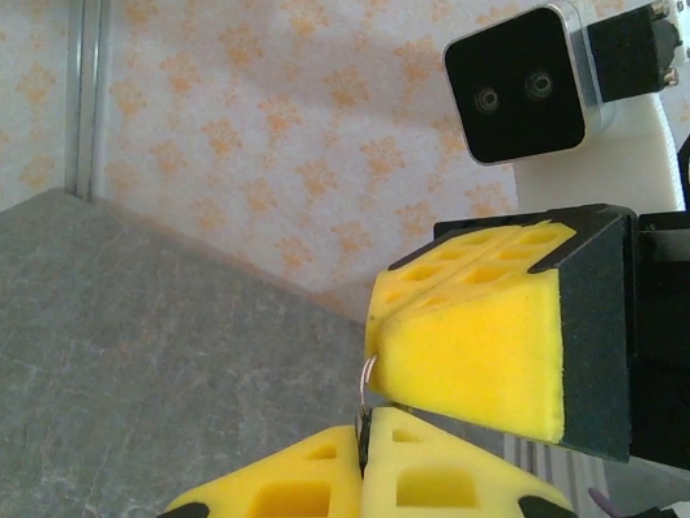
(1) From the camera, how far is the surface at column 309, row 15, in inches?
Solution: 23.1 in
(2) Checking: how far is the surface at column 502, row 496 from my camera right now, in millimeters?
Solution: 62 mm
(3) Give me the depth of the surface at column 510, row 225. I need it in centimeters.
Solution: 15.2 cm
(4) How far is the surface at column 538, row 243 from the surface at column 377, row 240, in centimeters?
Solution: 57.4 cm
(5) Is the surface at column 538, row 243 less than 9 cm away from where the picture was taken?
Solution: nope
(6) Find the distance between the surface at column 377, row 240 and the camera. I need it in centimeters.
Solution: 69.9 cm
